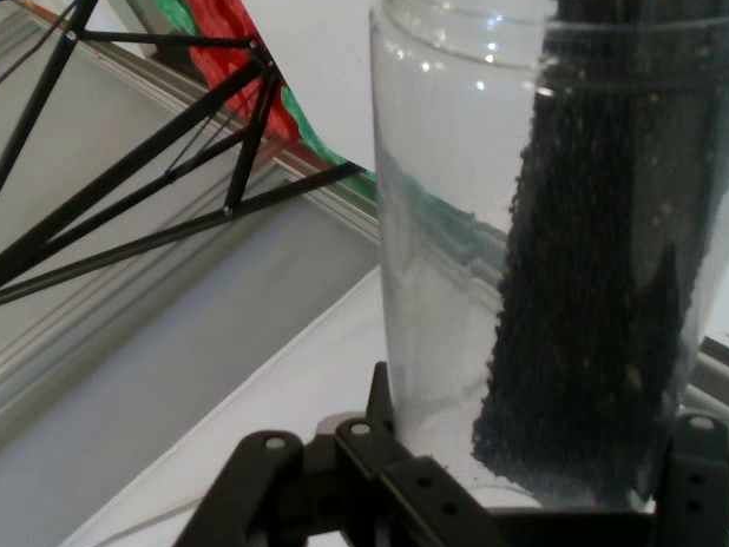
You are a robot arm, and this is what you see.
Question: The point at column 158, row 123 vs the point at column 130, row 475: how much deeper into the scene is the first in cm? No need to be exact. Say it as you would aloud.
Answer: sixty-eight centimetres

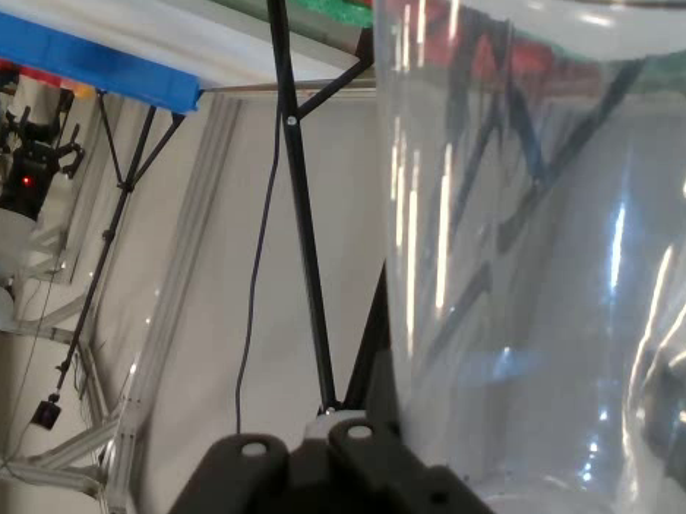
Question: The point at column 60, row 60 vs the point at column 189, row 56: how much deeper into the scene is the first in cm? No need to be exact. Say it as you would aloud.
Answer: thirty centimetres

